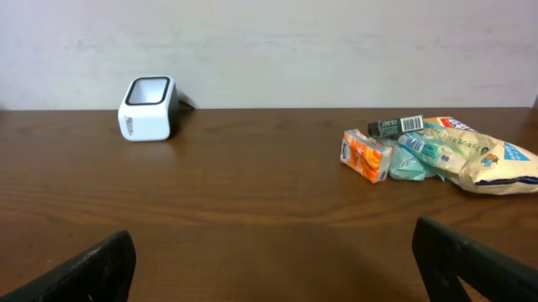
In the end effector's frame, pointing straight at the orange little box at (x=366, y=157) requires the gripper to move down.
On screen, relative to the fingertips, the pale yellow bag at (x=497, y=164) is higher.
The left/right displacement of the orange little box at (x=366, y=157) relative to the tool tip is 13.3 cm right.
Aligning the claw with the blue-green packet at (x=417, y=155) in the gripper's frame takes 20.1 cm right and 8.7 cm down.
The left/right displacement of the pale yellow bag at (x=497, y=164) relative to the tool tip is 25.9 cm right.
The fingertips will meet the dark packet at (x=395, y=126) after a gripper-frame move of 18.4 cm right, 6.0 cm down and 30.0 cm forward.
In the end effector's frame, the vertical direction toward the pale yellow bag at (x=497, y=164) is down.
